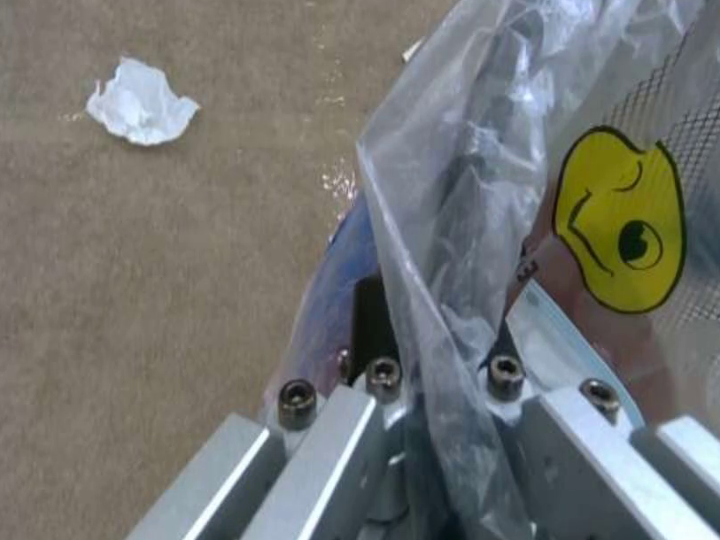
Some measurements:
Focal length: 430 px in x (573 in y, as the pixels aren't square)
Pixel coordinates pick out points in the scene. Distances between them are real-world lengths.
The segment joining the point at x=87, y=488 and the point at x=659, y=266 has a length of 44 centimeters.
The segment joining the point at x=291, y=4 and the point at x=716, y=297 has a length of 60 centimeters.
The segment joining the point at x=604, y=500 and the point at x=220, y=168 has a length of 50 centimeters.
